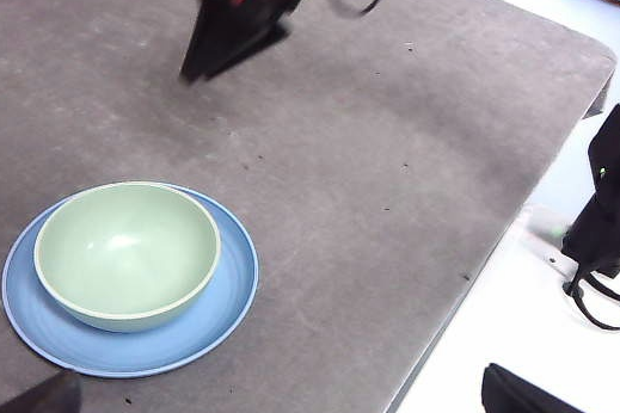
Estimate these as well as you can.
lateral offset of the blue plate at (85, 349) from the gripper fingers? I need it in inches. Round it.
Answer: left by 6 in
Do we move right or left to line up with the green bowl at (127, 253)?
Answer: left
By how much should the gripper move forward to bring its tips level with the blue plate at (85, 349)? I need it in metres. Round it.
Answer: 0.26 m
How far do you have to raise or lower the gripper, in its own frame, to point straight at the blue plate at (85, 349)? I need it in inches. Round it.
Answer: down by 6 in
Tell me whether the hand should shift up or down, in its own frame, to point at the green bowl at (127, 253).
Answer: down
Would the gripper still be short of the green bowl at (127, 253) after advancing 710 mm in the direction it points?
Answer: nope
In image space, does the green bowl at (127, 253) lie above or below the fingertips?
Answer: above
